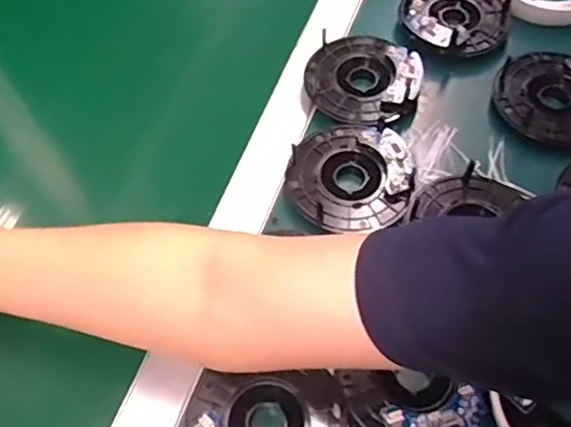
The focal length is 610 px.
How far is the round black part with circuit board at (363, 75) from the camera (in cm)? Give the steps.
Endpoints: (303, 79), (422, 79)
Real size ≈ 10.6 cm
Size in the image = 422 - 303 = 119 px
Depth = focal length · real size / size in the image = 610 · 10.6 / 119 = 54.3 cm
